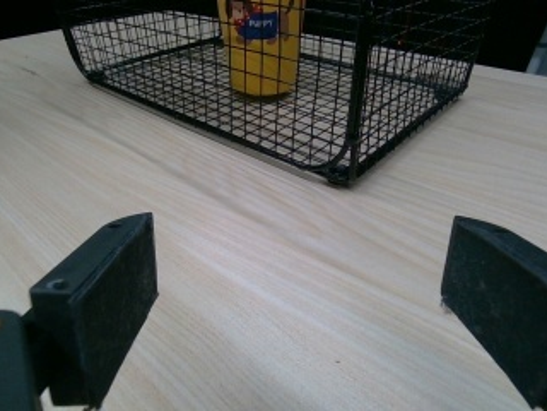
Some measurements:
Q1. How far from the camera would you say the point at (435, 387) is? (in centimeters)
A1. ~13 centimeters

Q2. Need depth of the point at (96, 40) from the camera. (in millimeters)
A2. ~503 millimeters

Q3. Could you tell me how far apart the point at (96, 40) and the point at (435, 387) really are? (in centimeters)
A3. ~56 centimeters

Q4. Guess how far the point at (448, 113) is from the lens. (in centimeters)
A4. ~32 centimeters

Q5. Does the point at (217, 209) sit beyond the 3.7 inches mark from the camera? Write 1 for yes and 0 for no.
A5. 1

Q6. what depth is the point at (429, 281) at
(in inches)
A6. ~7 inches

